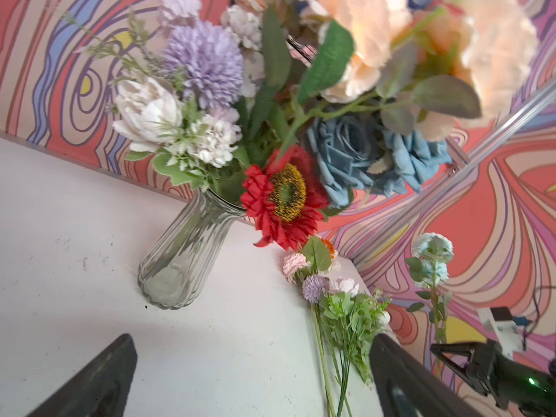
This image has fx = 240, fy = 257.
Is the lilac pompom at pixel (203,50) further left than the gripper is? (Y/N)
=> Y
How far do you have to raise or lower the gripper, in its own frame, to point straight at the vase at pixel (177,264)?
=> 0.122 meters down
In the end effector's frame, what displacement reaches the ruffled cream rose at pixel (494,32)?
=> 0.120 meters right, 0.108 meters up and 0.082 meters forward
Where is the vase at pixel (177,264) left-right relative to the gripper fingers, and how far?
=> 0.102 meters left
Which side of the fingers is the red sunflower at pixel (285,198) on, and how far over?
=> 0.031 meters right
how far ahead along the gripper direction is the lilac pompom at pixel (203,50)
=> 0.146 meters
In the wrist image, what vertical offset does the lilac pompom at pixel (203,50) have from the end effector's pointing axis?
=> 0.107 meters up
